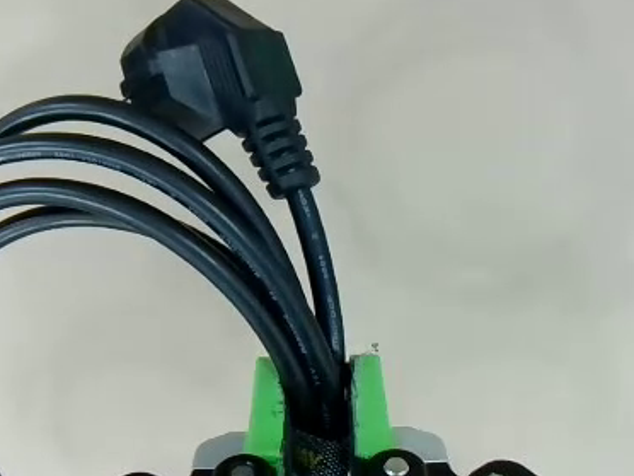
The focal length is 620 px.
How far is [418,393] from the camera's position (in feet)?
1.06

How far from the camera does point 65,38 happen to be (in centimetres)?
29.0

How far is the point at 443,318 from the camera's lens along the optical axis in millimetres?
310

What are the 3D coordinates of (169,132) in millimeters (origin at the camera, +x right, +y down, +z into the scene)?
(-34, -25, 140)

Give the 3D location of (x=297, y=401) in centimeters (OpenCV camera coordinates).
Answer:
(-0.5, 3.8, 14.1)

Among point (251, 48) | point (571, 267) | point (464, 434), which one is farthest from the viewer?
point (464, 434)

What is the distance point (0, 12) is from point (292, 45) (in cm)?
16.3

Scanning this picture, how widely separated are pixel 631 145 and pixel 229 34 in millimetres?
217

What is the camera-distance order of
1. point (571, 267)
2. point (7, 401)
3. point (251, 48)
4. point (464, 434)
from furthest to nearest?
point (7, 401), point (464, 434), point (571, 267), point (251, 48)

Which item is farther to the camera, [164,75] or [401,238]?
[401,238]

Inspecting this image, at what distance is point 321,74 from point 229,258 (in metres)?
0.17

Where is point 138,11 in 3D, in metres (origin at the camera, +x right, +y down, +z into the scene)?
(-0.087, -0.111, 0.282)

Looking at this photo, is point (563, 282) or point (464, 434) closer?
point (563, 282)

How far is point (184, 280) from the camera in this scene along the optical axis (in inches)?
12.66

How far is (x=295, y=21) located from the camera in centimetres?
27.6

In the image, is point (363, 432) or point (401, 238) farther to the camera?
point (401, 238)

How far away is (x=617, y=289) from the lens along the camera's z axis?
0.962ft

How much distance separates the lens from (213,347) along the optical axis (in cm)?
33.1

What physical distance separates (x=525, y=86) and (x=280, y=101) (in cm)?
17.0

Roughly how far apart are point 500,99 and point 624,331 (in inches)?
5.53

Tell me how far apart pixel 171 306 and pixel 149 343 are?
29 millimetres

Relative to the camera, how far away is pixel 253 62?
0.14 metres

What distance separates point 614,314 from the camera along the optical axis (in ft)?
0.97
